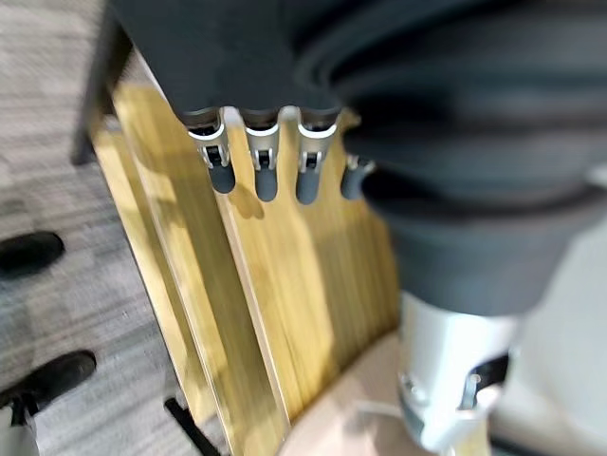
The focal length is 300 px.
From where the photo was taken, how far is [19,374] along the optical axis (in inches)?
18.74

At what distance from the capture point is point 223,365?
39.8cm

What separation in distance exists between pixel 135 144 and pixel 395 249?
357 millimetres

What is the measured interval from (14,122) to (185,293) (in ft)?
1.38

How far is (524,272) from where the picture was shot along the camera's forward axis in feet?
0.16

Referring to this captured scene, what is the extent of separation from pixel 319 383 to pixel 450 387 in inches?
9.63

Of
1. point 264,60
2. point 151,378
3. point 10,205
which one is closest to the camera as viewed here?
point 264,60

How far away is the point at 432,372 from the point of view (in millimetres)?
61

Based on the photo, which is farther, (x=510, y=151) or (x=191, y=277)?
(x=191, y=277)

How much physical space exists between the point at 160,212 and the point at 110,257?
0.30m

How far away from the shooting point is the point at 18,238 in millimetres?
461

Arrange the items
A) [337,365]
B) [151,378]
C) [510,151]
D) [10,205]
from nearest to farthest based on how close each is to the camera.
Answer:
[510,151] → [337,365] → [10,205] → [151,378]

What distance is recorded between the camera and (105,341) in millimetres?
554

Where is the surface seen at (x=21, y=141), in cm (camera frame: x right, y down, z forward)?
(-46.8, -16.9, 46.9)

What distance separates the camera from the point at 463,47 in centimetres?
3.9

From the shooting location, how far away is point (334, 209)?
0.31 metres

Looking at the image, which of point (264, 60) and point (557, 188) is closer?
point (557, 188)

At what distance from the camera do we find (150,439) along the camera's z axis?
1.982 ft

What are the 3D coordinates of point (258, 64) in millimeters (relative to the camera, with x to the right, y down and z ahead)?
(-12, -41, 66)

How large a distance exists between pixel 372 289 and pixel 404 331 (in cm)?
28.3

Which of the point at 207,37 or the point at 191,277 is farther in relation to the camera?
the point at 191,277

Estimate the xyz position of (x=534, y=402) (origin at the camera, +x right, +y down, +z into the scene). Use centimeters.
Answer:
(24.9, 17.5, 33.3)

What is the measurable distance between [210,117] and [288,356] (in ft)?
0.70
